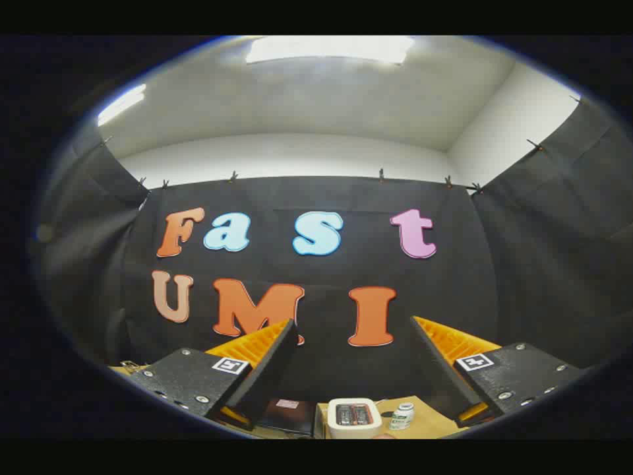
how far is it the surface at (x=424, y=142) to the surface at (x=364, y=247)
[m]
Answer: 1.99
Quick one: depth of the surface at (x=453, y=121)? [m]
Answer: 1.59
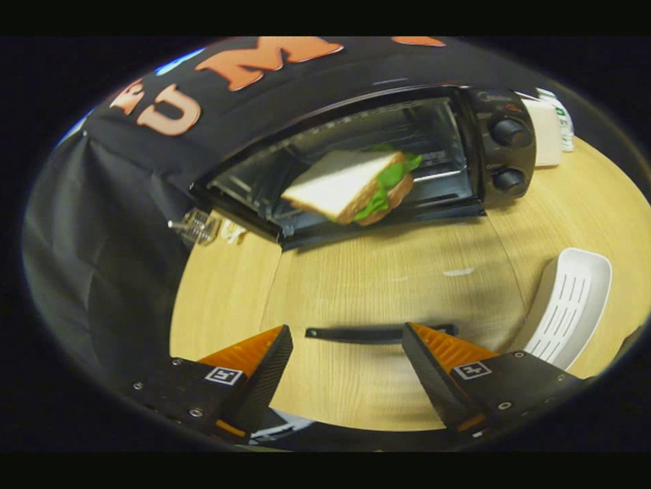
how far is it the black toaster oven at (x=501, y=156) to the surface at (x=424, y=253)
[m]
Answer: 0.16
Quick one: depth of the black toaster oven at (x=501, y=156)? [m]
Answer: 0.14
